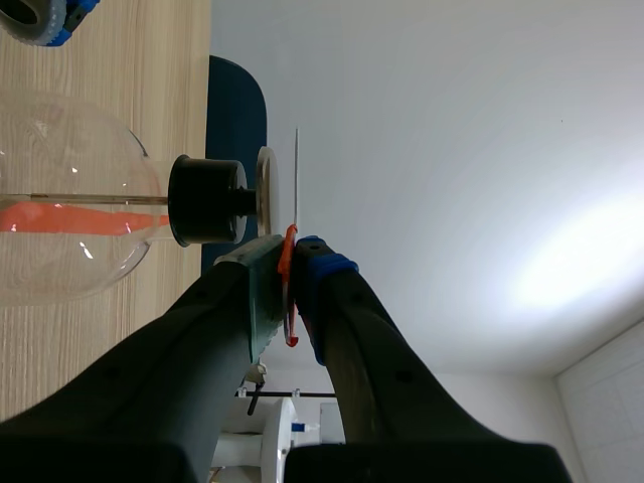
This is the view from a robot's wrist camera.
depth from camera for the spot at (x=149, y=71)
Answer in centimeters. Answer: It's roughly 37.2 centimeters from the lens.
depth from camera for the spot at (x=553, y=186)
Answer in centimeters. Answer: It's roughly 136.1 centimeters from the lens.
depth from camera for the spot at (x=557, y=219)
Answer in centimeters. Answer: It's roughly 148.1 centimeters from the lens.
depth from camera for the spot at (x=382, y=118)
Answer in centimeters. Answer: It's roughly 118.2 centimeters from the lens.
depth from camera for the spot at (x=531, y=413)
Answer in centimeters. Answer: It's roughly 254.1 centimeters from the lens.
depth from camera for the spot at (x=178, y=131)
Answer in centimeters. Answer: It's roughly 44.9 centimeters from the lens.
